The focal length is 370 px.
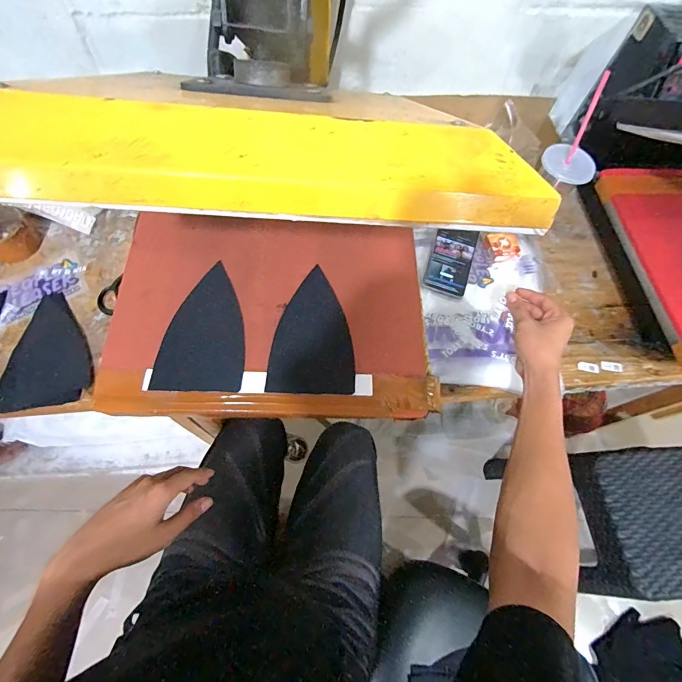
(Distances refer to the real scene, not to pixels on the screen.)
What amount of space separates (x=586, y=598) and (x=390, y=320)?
1.220m

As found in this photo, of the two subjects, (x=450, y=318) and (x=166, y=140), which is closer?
(x=166, y=140)

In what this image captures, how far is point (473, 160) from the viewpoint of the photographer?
0.215 meters

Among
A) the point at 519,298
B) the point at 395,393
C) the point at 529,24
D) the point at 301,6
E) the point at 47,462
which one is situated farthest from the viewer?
the point at 47,462

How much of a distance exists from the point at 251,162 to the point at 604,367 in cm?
64.1

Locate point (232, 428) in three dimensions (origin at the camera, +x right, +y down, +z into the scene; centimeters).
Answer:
(-21.3, 17.3, 72.0)

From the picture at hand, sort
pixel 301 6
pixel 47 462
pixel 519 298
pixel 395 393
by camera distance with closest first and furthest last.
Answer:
pixel 301 6, pixel 395 393, pixel 519 298, pixel 47 462

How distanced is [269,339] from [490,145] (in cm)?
30.4

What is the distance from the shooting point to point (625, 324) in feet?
2.120

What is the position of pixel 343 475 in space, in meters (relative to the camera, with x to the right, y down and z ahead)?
(0.004, 0.247, 0.678)

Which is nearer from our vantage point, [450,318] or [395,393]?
[395,393]

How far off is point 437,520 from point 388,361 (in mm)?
953

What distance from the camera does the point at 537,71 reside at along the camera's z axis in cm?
69.0

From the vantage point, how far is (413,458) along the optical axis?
1.266m

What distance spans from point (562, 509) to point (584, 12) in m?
0.771

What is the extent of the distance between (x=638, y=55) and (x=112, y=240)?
3.186 feet

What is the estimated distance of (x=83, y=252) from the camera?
640 millimetres

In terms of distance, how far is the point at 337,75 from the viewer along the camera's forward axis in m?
0.644

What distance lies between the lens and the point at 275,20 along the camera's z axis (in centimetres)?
28.8

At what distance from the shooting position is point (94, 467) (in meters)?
1.133

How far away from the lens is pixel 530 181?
0.219 metres

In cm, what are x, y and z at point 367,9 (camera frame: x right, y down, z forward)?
(4.2, -51.4, 56.7)

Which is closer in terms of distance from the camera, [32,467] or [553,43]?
[553,43]
